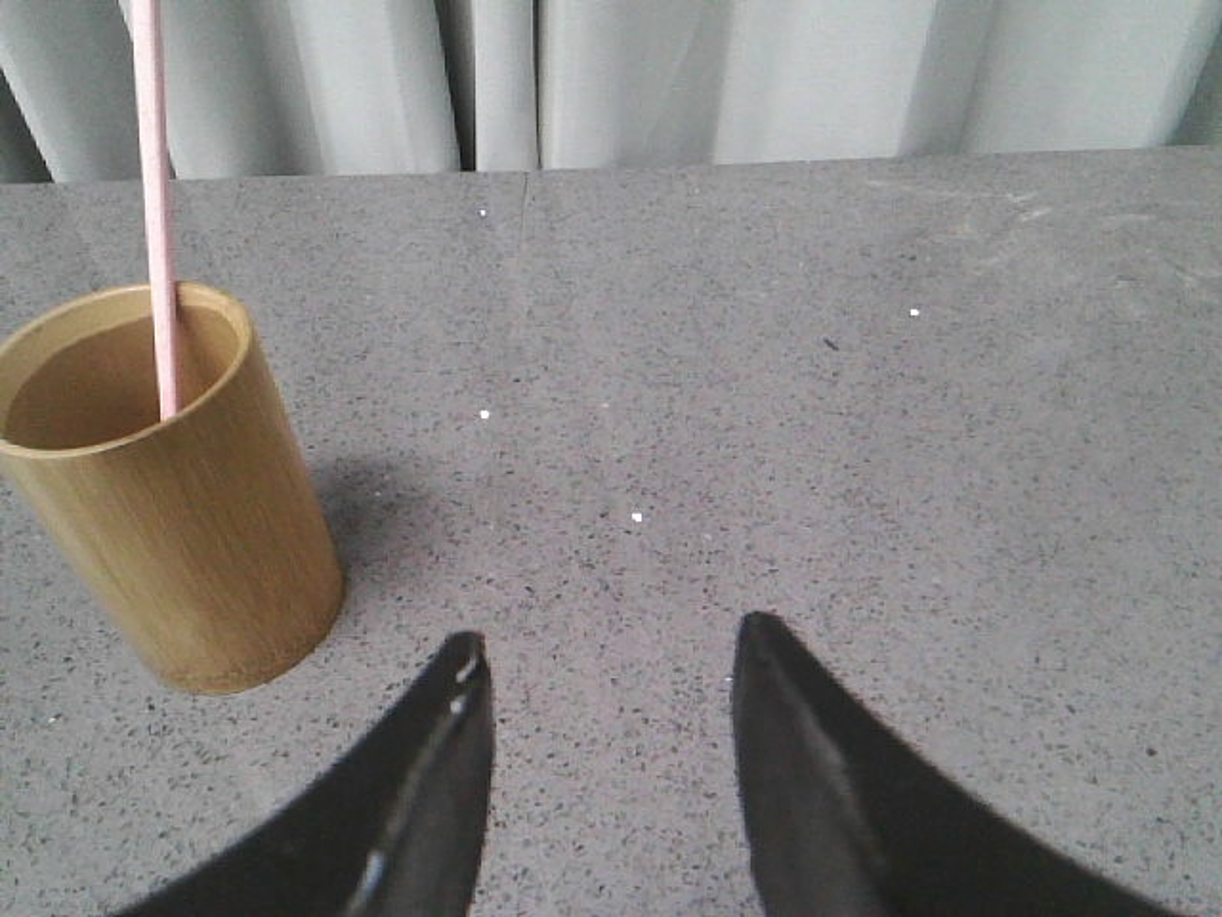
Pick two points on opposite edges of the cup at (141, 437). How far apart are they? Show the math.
Real span: about 14.6 cm
Endpoints: (88, 295), (236, 690)
Apparent span = sqrt((236 - 88)^2 + (690 - 295)^2) = 422 px
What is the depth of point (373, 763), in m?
0.082
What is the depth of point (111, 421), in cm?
32.8
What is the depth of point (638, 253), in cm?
54.8
